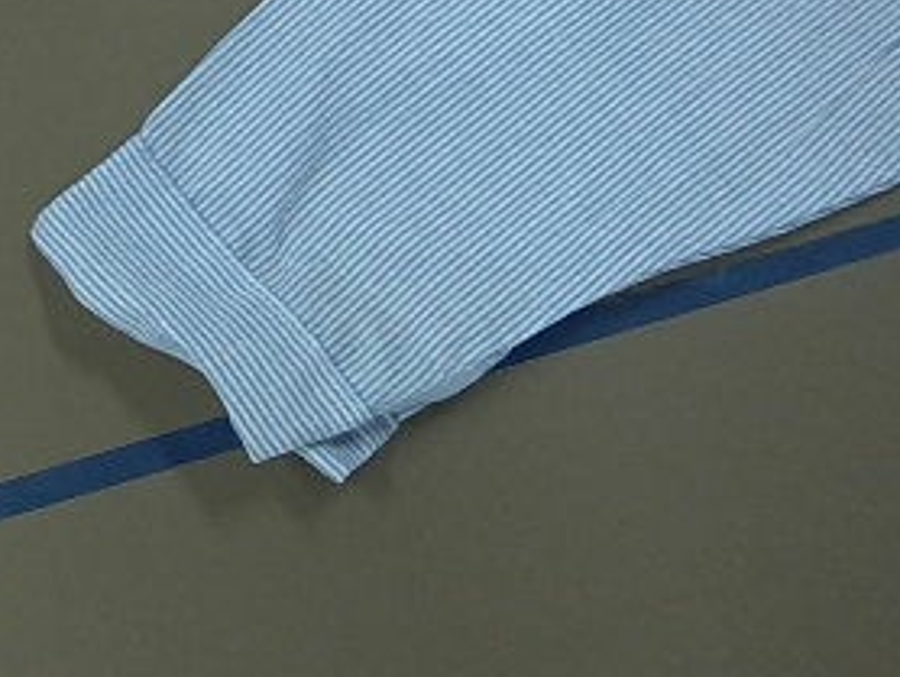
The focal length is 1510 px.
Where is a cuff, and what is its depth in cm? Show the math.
Pixel: (124, 238)
Edge pixels: (77, 184), (310, 445)
Apparent size = √((310 − 77)² + (445 − 184)²) = 350 px
True size ≈ 10.0 cm
Depth = focal length × true size / apparent size = 1510 × 10.0 / 350 = 43.1 cm
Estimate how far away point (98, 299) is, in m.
0.428
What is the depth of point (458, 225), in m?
0.445
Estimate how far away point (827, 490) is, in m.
0.442
